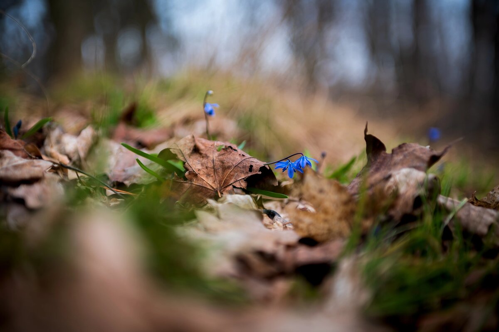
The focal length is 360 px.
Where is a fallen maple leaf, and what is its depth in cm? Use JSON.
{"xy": [216, 169], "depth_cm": 30.6}
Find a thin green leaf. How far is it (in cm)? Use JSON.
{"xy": [157, 160], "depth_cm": 29.7}
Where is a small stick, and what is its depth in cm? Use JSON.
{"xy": [92, 177], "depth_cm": 26.5}
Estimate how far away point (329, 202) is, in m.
0.225
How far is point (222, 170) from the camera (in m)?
0.307
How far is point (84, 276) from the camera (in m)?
0.153
